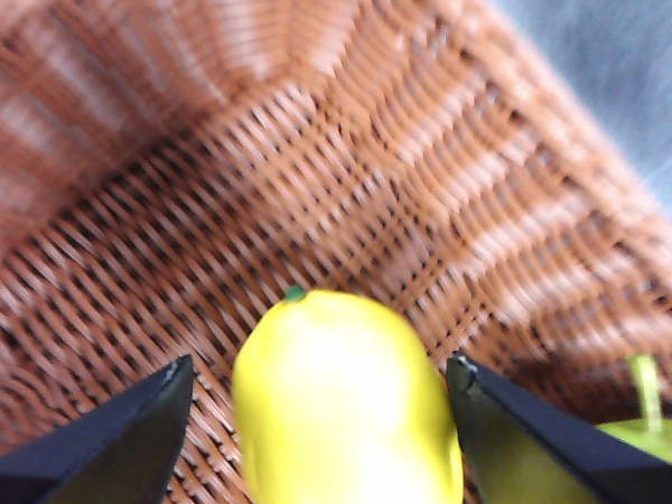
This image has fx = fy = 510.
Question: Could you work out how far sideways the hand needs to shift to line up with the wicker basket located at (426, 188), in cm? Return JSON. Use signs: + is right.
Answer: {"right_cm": 3.5}

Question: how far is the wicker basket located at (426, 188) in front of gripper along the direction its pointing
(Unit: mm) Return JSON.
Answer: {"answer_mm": 55}

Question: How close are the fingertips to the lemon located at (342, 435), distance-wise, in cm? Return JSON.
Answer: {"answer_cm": 2.4}

